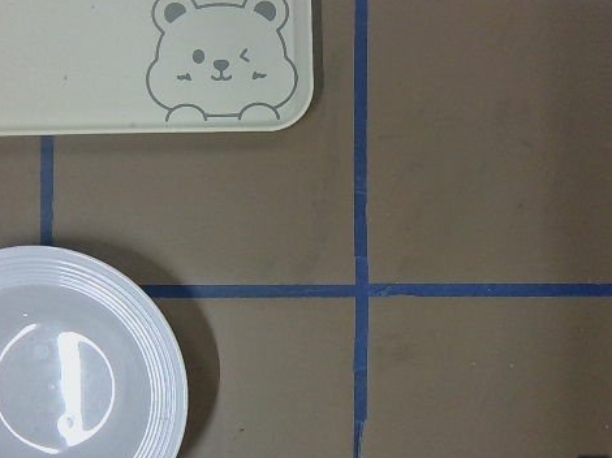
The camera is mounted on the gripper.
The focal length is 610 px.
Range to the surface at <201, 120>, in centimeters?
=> About 48 cm from the camera.
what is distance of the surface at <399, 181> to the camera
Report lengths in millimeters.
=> It's 476 mm away.
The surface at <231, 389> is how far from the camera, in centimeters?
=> It's about 48 cm away.
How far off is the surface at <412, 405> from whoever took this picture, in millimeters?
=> 471 mm.
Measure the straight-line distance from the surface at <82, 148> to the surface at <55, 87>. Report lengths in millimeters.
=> Looks like 52 mm.
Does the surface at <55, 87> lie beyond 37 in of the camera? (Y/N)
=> N
